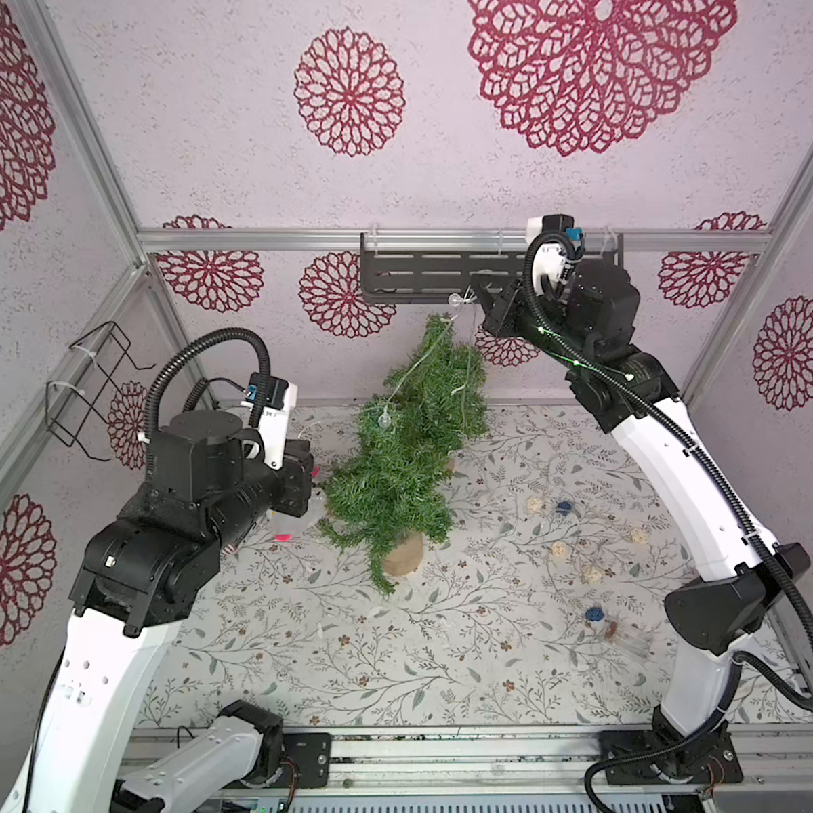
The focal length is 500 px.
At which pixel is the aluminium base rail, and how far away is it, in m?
(540, 762), 0.763 m
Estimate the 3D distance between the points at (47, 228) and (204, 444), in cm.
60.9
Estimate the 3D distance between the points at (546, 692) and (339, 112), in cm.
98.7
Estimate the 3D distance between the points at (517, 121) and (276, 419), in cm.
65.0
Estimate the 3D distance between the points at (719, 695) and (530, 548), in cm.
43.1
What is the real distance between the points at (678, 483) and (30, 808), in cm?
58.7
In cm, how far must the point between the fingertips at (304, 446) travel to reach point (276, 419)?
11.0
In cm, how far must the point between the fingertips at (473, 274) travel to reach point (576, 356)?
19.5
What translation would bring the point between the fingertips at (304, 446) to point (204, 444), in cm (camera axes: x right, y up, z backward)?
-2.6, -0.1, 22.1
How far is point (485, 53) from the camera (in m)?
0.74
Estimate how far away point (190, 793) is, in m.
0.52
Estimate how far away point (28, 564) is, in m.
0.71
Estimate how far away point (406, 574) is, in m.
0.95
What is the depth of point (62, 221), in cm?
78.5
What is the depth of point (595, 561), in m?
0.97
